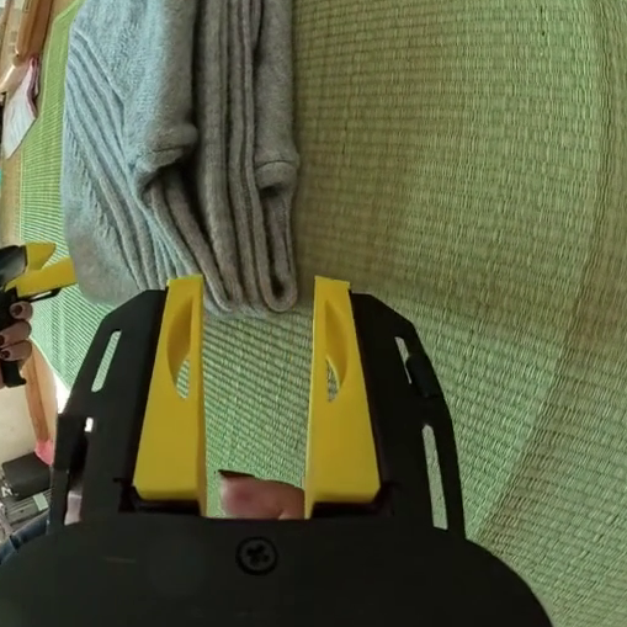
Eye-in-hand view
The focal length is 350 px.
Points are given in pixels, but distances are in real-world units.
| the spot at [76, 319] / the spot at [136, 196] distance | 40.6cm. |
| which nearer the spot at [548, 449] vs the spot at [56, 36] | The spot at [548, 449]. |
| less depth (the spot at [136, 196] vs the spot at [469, 40]) | The spot at [469, 40]. |
| closest to lens, the spot at [76, 319] or the spot at [1, 413] | The spot at [76, 319]. |
| the spot at [206, 148] distance from lens | 19.3cm. |
| the spot at [56, 36] to the spot at [1, 413] straight line | 379.6cm. |
| Euclidean the spot at [206, 148]–the spot at [469, 40] | 17.5cm. |
